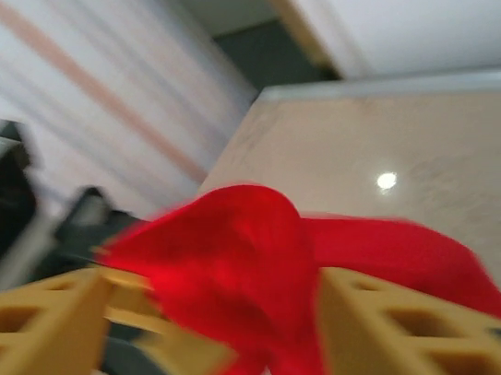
**Question:** the depth at the red cloth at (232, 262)? Roughly is fine.
**Answer:** 11 cm

